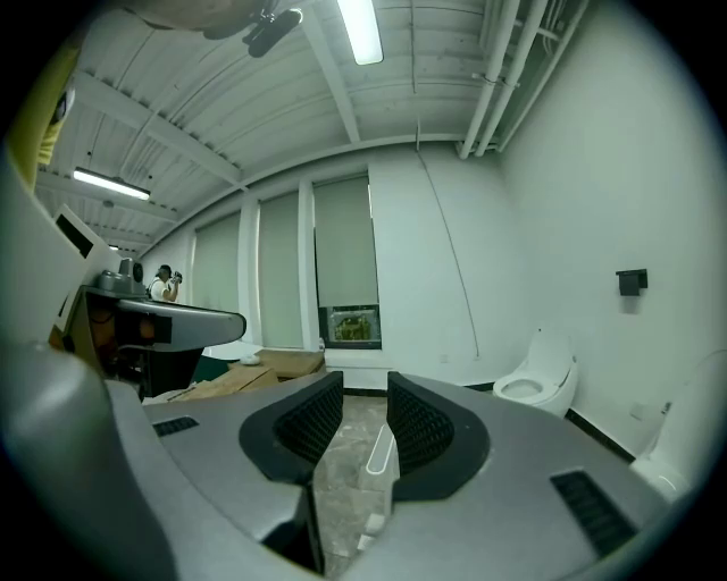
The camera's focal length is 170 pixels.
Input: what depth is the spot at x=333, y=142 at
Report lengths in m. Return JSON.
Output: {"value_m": 1.55}
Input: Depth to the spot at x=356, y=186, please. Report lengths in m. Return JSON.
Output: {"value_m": 1.88}
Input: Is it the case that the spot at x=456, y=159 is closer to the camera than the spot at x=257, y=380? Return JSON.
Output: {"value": false}
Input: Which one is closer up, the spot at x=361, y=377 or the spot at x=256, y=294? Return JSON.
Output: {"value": "spot at x=361, y=377"}
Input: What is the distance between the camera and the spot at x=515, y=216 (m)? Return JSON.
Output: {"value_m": 1.37}
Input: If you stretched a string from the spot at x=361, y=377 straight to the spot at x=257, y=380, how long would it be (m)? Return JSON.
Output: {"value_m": 1.11}
